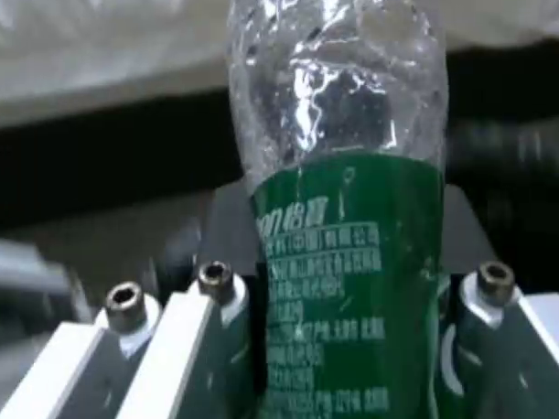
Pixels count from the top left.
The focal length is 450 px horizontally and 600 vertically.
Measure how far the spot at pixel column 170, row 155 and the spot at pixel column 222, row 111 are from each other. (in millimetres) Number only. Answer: 90
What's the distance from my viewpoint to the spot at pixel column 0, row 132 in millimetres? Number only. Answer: 567
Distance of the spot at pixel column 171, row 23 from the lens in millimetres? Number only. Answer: 561
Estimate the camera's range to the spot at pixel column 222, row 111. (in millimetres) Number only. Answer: 662
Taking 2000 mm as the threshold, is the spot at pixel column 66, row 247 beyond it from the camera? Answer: nope
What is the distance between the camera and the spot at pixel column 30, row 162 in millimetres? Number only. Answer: 598
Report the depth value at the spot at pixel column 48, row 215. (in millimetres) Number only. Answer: 636
